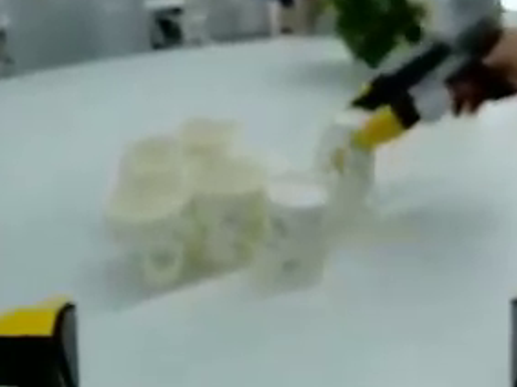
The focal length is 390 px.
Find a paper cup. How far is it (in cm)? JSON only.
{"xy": [291, 258], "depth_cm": 30.8}
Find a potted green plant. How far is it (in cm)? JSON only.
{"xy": [377, 19], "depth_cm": 78.2}
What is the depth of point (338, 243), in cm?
37.9
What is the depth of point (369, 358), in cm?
25.3
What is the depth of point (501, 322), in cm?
27.5
